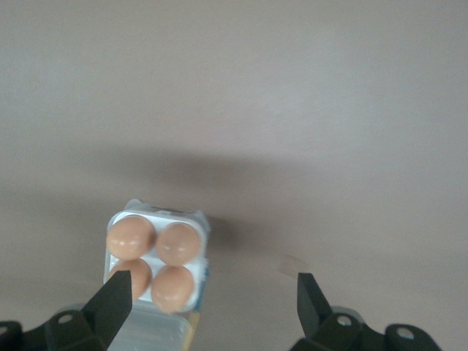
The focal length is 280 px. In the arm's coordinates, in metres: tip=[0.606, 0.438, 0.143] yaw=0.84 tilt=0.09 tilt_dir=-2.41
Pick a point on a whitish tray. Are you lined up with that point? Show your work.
Whitish tray: pixel (155, 256)
Where the gripper would land: (236, 216)
Gap right in the picture ≈ -0.080 m
Gap up in the picture ≈ -0.035 m
Picture right, in the arm's axes = (cos(yaw), sin(yaw)) = (cos(0.84), sin(0.84)) = (0.667, 0.745)
Picture up, in the arm's axes = (-sin(yaw), cos(yaw)) = (-0.745, 0.667)
Move = gap right · picture right + gap up · picture up = -0.080 · (0.667, 0.745) + (-0.035) · (-0.745, 0.667) = (-0.027, -0.083) m
New position = tip + move = (0.606, 0.438) + (-0.027, -0.083) = (0.579, 0.355) m
Distance to move = √((-0.027)² + (-0.083)²) = 0.087 m
Lined up (within 0.02 m)? 0.087 ≥ 0.02, so no
